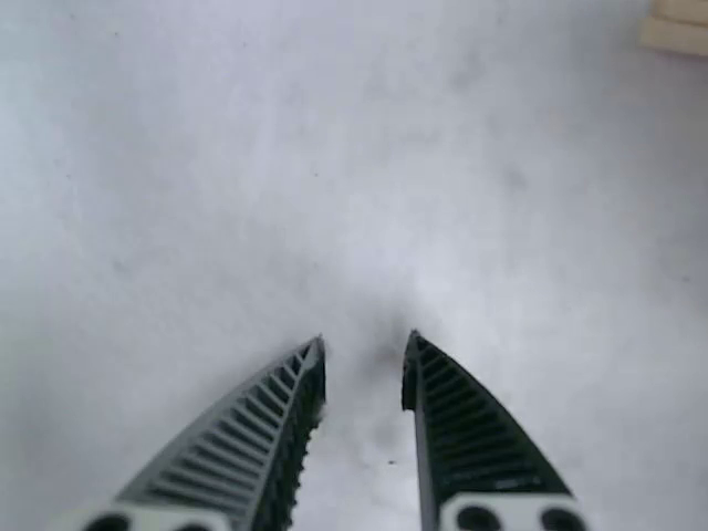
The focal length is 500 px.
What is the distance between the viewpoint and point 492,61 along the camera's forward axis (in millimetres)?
127

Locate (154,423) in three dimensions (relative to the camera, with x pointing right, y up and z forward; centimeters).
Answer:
(-6.0, -4.7, 15.3)

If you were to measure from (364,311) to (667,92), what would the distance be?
0.09 meters

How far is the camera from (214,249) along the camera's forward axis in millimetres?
144

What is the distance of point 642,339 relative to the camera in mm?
128

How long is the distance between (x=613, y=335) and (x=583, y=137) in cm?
5.1

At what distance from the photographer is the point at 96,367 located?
0.15 m

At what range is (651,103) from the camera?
0.399 feet

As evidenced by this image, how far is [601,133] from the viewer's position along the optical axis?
12.4 centimetres

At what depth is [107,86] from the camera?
0.470ft

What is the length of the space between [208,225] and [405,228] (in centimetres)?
5.6

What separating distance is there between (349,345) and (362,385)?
12 mm

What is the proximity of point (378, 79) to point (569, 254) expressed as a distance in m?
0.07

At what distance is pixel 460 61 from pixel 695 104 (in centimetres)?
5.6

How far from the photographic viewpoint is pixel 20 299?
0.16 metres

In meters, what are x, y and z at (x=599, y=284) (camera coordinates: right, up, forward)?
(0.063, -0.004, 0.128)

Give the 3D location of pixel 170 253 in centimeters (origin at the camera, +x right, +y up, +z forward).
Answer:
(-5.3, 0.4, 14.6)

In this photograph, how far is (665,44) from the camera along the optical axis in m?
0.12
